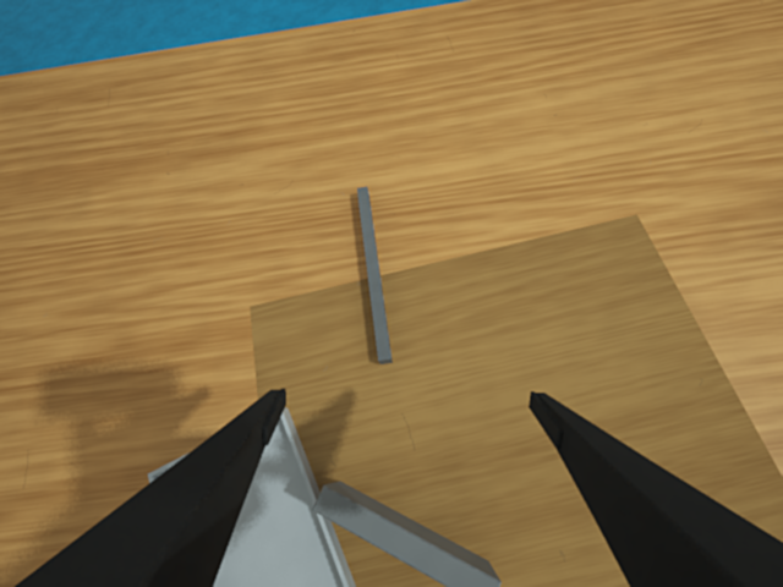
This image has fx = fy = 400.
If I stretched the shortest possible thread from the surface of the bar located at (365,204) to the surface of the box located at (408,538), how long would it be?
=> 8 centimeters.
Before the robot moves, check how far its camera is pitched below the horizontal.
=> 67 deg.
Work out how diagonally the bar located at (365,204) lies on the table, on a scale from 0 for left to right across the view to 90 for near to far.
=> 82 deg.
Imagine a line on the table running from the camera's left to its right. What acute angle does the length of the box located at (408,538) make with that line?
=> 25 deg.
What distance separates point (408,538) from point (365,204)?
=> 22 centimeters.
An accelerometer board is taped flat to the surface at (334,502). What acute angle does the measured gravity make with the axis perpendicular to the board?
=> 1 deg.
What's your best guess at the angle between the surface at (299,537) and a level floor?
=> 0 deg.
